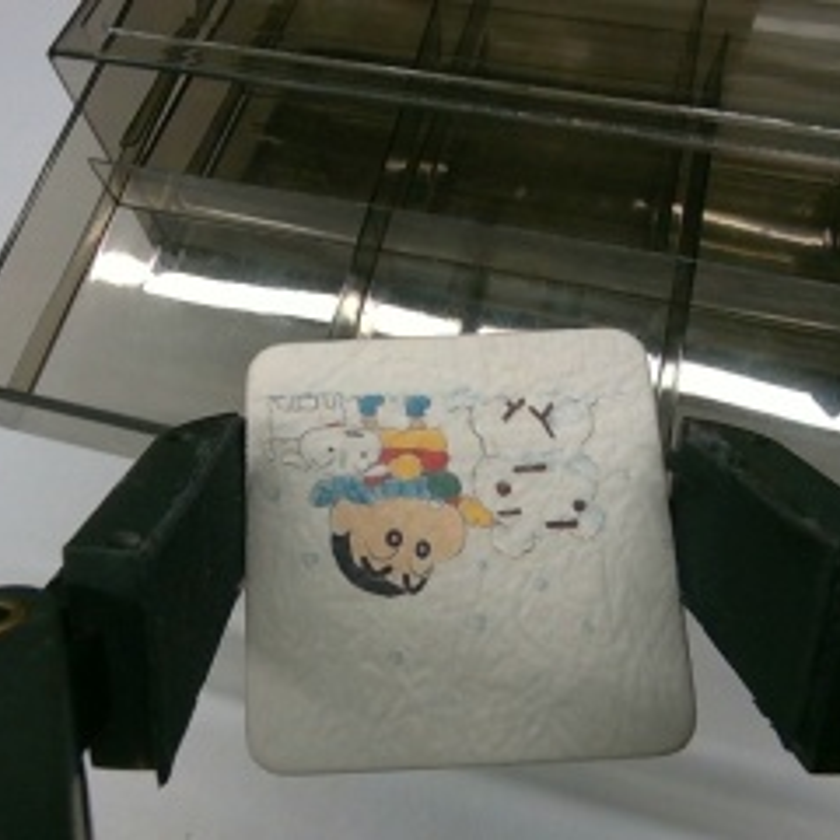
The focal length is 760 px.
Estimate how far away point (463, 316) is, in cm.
17.6
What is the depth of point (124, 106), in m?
0.193
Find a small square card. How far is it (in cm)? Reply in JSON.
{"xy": [463, 621], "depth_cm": 9.0}
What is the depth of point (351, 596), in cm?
9.2
